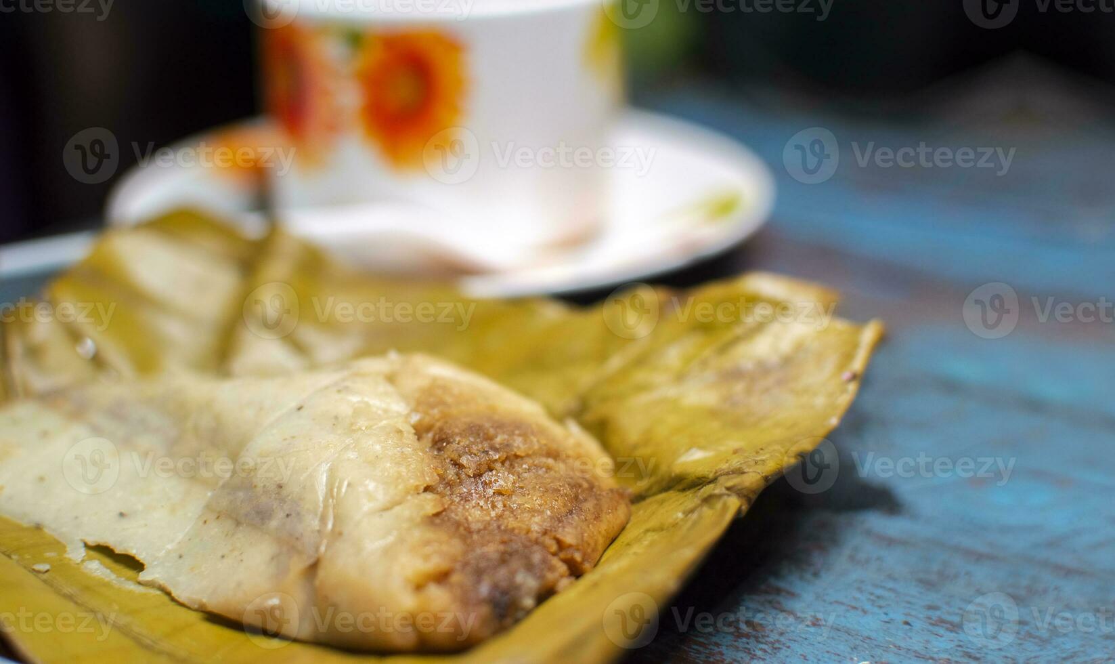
- Tell me the distance between the camera and the white saucer at (623, 249).
- I'd estimate 0.317 metres.
- Length of the white saucer at (623, 249) (longest side)?
- around 0.142 metres
